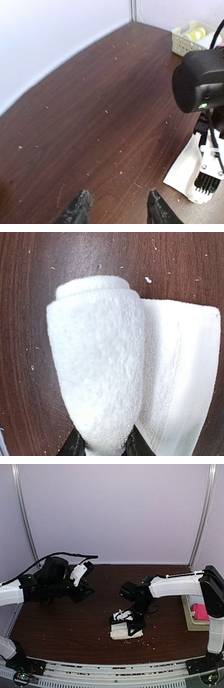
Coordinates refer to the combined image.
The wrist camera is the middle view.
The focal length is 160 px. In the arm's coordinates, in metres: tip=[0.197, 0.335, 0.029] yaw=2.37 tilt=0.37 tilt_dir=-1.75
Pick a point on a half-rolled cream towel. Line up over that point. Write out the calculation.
Half-rolled cream towel: pixel (101, 367)
Where the gripper would land: (105, 427)
Error right in the image ≈ 0.004 m
Error up in the image ≈ 0.047 m
Image right, in the arm's axes = (cos(yaw), sin(yaw)) = (cos(2.37), sin(2.37)) = (-0.717, 0.697)
Image up, in the arm's axes = (-sin(yaw), cos(yaw)) = (-0.697, -0.717)
Move = error right × image right + error up × image up = 0.004 × (-0.717, 0.697) + 0.047 × (-0.697, -0.717) = (-0.036, -0.031) m
New position = tip + move = (0.197, 0.335) + (-0.036, -0.031) = (0.161, 0.304) m
Length of the move = √((-0.036)² + (-0.031)²) = 0.048 m
Lined up already (within 0.02 m)? 0.048 ≥ 0.02, so no
